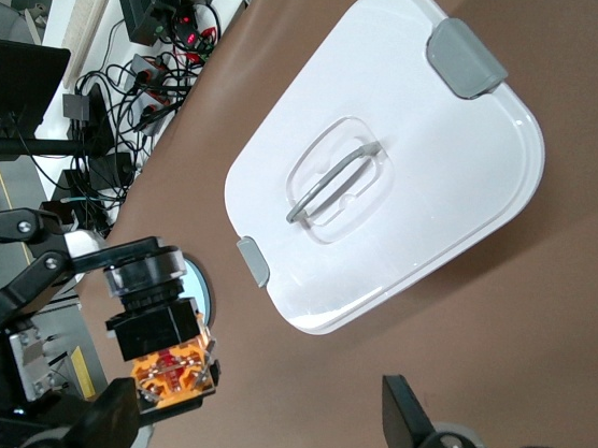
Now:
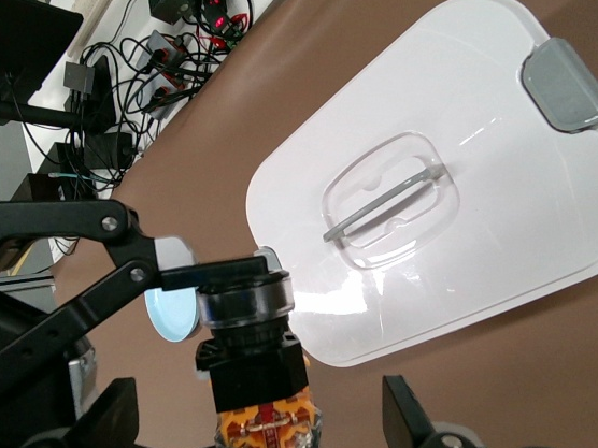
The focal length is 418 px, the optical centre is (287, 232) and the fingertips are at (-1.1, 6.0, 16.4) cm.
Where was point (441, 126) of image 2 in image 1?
[371, 107]
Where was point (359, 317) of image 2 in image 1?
[329, 287]
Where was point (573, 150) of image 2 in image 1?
[476, 114]
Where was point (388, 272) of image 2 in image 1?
[346, 243]
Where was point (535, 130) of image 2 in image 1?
[444, 100]
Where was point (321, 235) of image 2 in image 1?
[285, 218]
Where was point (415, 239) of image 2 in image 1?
[364, 210]
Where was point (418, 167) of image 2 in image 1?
[357, 146]
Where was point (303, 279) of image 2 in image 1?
[280, 260]
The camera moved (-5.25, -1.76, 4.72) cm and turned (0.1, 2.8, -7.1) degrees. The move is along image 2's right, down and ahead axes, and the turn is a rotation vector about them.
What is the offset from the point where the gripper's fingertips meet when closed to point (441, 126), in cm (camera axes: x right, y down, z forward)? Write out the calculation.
Match in image 1: (371, 107)
Lens distortion: small
With the camera's turn undone = (371, 107) rotated by (-0.1, -2.8, 7.1) degrees = (365, 119)
Shift in x = 365 - 441 = -76 px
Pixels from centre = 365 - 287 = 78 px
Depth = (focal length · move right - pixels from centre · move ahead) / shift = (418 · (-5.25) - 78 · 4.72) / (-76) = (-2194.5 - 368.16) / (-76) = -2562.66 / (-76) = 33.7 cm
Right of the camera ≈ 12.5 cm
Down from the camera ≈ -8.7 cm
Offset = (right, down, depth) - fingertips = (12.5, -8.7, 33.7) - (-1.1, 6.0, 16.4) = (13.6, -14.7, 17.3) cm
Is that point where the fingertips would close? no
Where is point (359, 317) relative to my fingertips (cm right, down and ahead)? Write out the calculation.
Match in image 1: (329, 287)
Lens distortion: small
With the camera's turn undone = (329, 287) rotated by (-0.1, -2.8, 7.1) degrees = (301, 291)
Shift in x = 301 - 359 = -58 px
Pixels from centre = 301 - 287 = 14 px
Depth = (focal length · move right - pixels from centre · move ahead) / shift = (418 · (-5.25) - 14 · 4.72) / (-58) = (-2194.5 - 66.08) / (-58) = -2260.58 / (-58) = 39.0 cm
Right of the camera = (x - centre x) · depth / focal length = (359 - 287) · 39.0 / 418 = 6.7 cm
Down from the camera = (y - centre y) · depth / focal length = (317 - 232) · 39.0 / 418 = 7.9 cm
Offset = (right, down, depth) - fingertips = (6.7, 7.9, 39.0) - (-1.1, 6.0, 16.4) = (7.8, 1.9, 22.6) cm
Is that point where the fingertips would close? no
